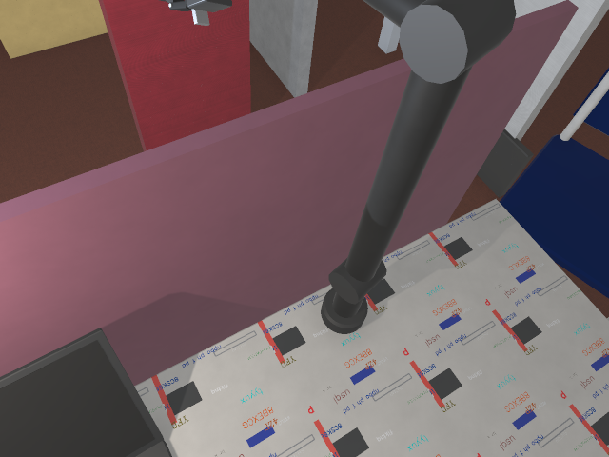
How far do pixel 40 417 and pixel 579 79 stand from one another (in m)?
2.56

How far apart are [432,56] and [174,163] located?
27.0 centimetres

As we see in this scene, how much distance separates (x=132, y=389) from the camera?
24.39 inches

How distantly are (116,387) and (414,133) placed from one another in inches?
18.42

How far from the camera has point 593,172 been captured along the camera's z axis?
140.5cm

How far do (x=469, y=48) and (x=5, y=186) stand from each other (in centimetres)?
186.5

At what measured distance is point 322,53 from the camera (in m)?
2.28

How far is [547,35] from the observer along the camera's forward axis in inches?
27.26

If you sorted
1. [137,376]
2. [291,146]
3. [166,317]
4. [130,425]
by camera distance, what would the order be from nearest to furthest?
[291,146]
[130,425]
[166,317]
[137,376]

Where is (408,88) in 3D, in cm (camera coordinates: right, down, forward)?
(8.3, -11.1, 38.9)

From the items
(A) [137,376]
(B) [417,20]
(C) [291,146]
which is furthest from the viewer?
(A) [137,376]

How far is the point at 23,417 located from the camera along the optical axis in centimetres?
56.0

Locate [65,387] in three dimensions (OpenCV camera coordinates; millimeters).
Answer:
(-279, 186, 573)

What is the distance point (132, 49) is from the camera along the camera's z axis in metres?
1.40

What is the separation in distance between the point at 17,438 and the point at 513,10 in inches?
25.82

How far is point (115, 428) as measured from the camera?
0.63m

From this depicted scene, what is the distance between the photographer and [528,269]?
0.88 m

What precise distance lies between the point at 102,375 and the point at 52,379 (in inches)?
2.11

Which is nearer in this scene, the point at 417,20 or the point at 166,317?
the point at 417,20

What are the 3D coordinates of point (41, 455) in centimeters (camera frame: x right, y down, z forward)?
(-31.5, 27.2, 58.7)

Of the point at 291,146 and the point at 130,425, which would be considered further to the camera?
the point at 130,425

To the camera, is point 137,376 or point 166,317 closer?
point 166,317

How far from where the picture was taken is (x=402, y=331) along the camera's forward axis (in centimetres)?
79.4
